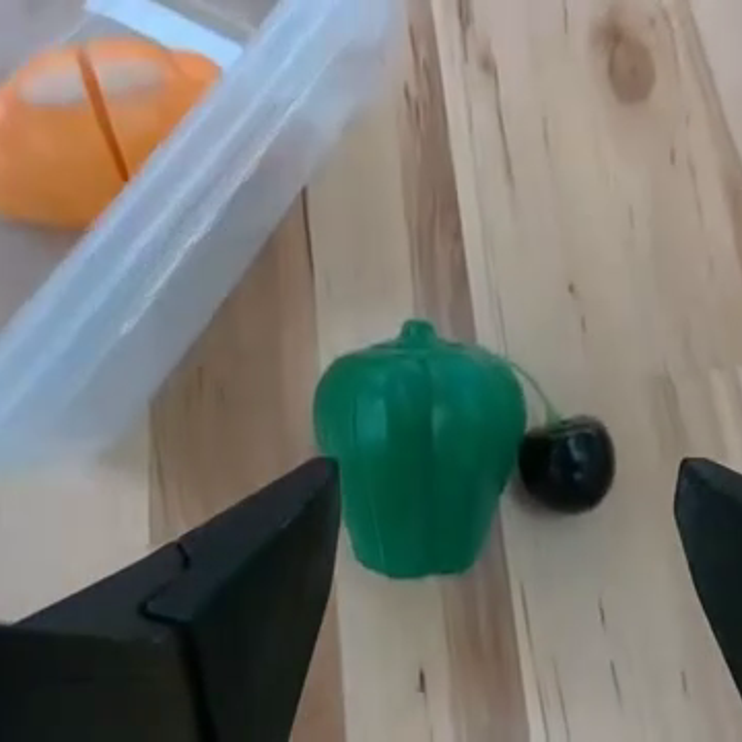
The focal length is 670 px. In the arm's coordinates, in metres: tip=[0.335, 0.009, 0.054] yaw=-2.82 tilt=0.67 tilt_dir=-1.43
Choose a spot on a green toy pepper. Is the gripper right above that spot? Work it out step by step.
Green toy pepper: at (419, 473)
Going straight down, the gripper lands at: (482, 519)
Gap right in the image ~ -0.015 m
Gap up in the image ~ 0.008 m
Image right, in the arm's axes = (cos(yaw), sin(yaw)) = (cos(-2.82), sin(-2.82)) = (-0.949, -0.316)
Image up, in the arm's axes = (-sin(yaw), cos(yaw)) = (0.316, -0.949)
Move = gap right * image right + gap up * image up = -0.015 * (-0.949, -0.316) + 0.008 * (0.316, -0.949) = (0.017, -0.003) m
Target = tip + move = (0.335, 0.009) + (0.017, -0.003) = (0.352, 0.006) m
Length of the move = sqrt(0.017**2 + (-0.003)**2) = 0.017 m
Lined up (within 0.02 m)? 0.017 < 0.02, so yes
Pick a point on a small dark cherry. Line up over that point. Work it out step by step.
Small dark cherry: at (565, 464)
Going straight down, the gripper lands at: (482, 519)
Gap right in the image ~ 0.023 m
Gap up in the image ~ 0.015 m
Image right, in the arm's axes = (cos(yaw), sin(yaw)) = (cos(-2.82), sin(-2.82)) = (-0.949, -0.316)
Image up, in the arm's axes = (-sin(yaw), cos(yaw)) = (0.316, -0.949)
Move = gap right * image right + gap up * image up = 0.023 * (-0.949, -0.316) + 0.015 * (0.316, -0.949) = (-0.017, -0.022) m
Target = tip + move = (0.335, 0.009) + (-0.017, -0.022) = (0.318, -0.013) m
Length of the move = sqrt((-0.017)**2 + (-0.022)**2) = 0.028 m
Lined up already (within 0.02 m)? 0.028 >= 0.02, so no
